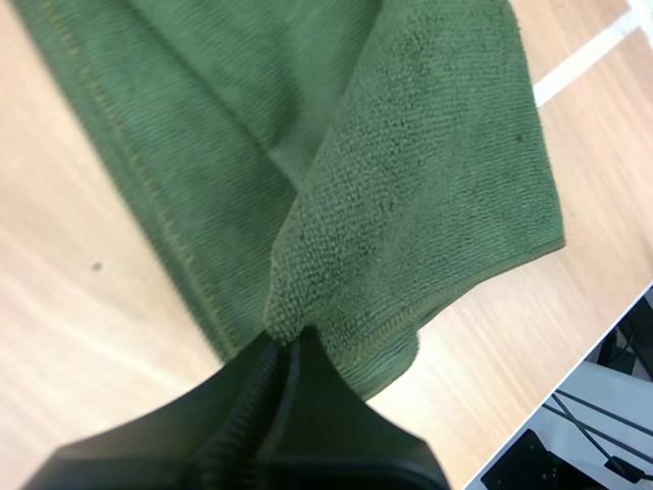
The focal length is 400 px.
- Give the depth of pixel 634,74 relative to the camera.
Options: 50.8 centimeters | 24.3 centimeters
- 24.3 centimeters
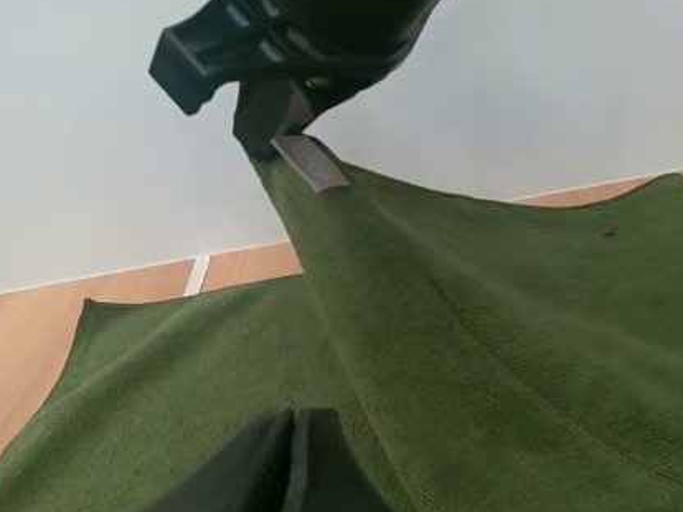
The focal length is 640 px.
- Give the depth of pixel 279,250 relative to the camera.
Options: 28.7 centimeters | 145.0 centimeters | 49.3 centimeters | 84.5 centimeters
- 49.3 centimeters
